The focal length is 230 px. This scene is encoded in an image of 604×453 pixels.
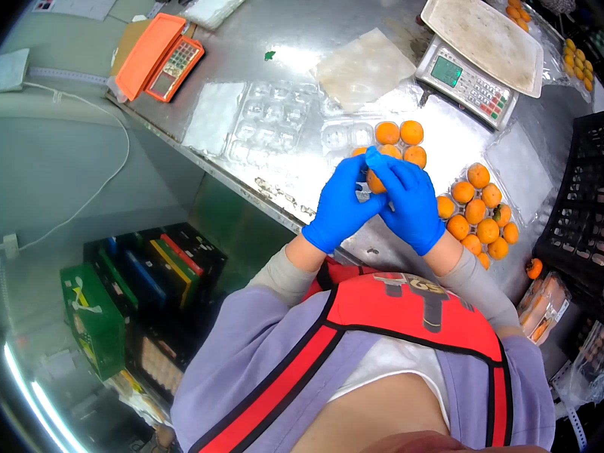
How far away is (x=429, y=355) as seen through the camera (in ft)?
0.597

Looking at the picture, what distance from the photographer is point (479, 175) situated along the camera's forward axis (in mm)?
362

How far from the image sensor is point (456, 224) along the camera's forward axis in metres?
0.393

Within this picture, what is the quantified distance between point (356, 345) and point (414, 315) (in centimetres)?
7.4

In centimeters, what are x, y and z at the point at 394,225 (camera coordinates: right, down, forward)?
(13.3, -0.1, 31.9)

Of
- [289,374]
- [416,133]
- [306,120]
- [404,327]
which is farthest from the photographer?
[306,120]

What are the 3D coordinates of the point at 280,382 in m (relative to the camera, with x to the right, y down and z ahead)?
(-0.019, 0.133, 0.165)

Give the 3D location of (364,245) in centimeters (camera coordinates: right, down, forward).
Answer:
(13.6, 4.2, 49.3)

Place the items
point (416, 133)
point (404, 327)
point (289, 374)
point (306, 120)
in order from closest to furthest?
point (289, 374) → point (404, 327) → point (416, 133) → point (306, 120)

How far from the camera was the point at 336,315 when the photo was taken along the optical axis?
22.7cm

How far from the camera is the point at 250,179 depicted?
536 millimetres

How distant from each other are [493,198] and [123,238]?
5.147ft

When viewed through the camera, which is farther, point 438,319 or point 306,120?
point 306,120

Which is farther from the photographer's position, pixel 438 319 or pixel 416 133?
pixel 416 133

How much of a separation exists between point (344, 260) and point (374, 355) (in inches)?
11.69

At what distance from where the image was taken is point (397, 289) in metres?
0.267

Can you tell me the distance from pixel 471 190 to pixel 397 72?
293 millimetres

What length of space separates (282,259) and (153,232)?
1.282m

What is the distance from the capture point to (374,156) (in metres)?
0.284

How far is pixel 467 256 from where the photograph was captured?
0.289 meters

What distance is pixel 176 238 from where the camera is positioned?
1329mm

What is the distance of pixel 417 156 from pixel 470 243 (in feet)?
0.686

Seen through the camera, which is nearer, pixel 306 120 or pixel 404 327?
pixel 404 327
